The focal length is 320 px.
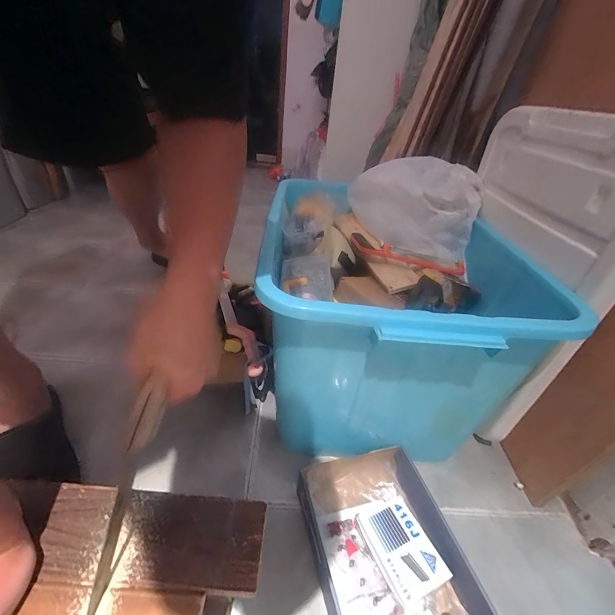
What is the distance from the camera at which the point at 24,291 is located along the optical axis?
3.070 ft

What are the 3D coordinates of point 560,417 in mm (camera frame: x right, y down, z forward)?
(401, 174, 501)

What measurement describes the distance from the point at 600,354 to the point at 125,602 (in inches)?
25.06

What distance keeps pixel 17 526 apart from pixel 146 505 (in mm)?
109

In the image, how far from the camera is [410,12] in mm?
926

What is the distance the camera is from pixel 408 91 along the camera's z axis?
98.6cm

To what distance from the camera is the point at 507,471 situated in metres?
0.609

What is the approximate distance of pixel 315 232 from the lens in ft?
2.154

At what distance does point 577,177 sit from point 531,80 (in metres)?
0.386

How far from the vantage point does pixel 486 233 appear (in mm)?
614

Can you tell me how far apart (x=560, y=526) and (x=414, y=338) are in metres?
0.489

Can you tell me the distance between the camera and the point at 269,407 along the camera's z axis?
2.282ft

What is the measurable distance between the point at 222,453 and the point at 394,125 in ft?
3.601

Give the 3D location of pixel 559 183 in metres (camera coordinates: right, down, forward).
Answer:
(0.375, -0.185, 0.470)

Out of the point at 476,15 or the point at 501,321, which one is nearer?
the point at 501,321

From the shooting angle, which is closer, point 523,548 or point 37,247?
point 523,548

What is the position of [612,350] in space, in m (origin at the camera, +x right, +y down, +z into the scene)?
(0.425, 0.060, 0.441)

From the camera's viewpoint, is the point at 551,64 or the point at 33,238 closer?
the point at 551,64

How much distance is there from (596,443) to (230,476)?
591 millimetres

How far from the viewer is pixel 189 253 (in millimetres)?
319

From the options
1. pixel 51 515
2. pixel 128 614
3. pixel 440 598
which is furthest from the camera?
pixel 440 598

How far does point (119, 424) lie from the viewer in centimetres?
62.6

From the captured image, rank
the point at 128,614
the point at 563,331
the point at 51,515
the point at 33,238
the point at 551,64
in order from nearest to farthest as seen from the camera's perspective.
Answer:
the point at 128,614 → the point at 51,515 → the point at 563,331 → the point at 551,64 → the point at 33,238
